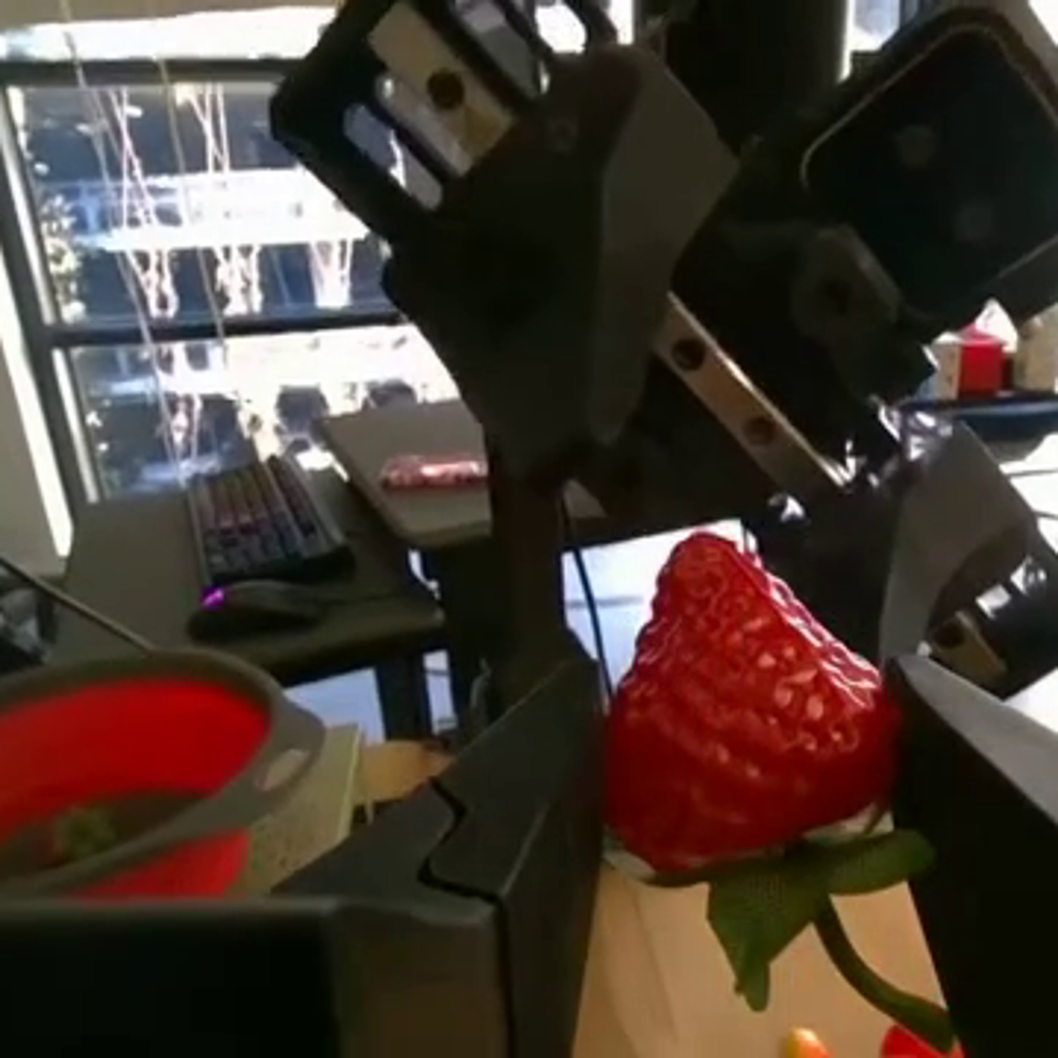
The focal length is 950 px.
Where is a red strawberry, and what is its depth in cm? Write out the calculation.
Location: (753, 721)
Opposite edges: (626, 843), (821, 627)
Size in pixels = √((821 − 626)² + (843 − 627)²) = 291 px
True size ≈ 2.9 cm
Depth = focal length × true size ÷ size in pixels = 950 × 2.9 ÷ 291 = 9.5 cm
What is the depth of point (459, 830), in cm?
6.5
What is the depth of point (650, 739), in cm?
9.0
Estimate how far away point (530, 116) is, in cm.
14.7
